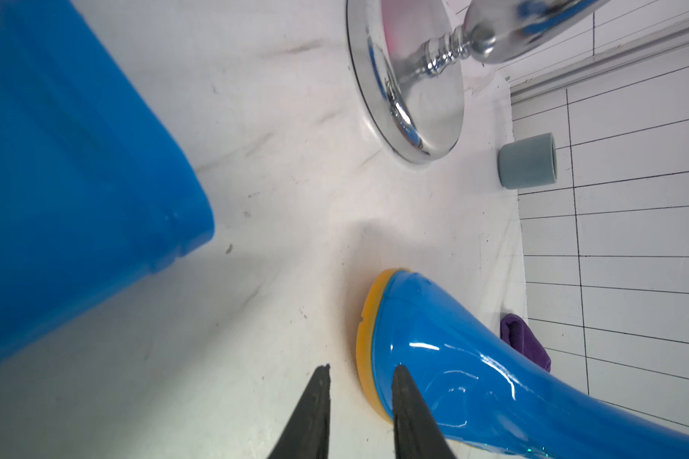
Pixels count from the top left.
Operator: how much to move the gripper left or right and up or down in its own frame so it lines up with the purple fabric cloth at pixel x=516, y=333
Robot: Right by 248 mm / down by 217 mm
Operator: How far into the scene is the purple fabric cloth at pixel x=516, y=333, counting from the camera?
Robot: 387 mm
